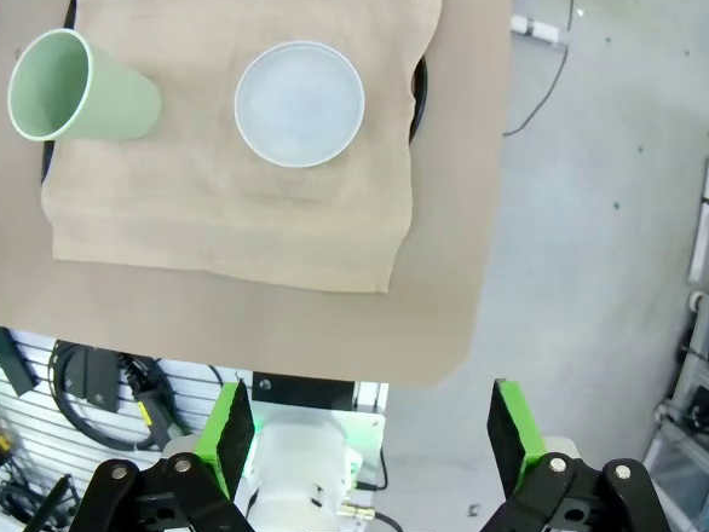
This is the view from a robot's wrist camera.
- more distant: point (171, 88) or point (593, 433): Point (593, 433)
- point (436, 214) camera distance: 0.44 m
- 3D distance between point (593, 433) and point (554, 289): 0.68 m
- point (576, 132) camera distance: 1.31 m
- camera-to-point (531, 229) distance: 1.37 m
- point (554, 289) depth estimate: 1.41 m
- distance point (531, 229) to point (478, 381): 0.56 m
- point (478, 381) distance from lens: 1.47 m
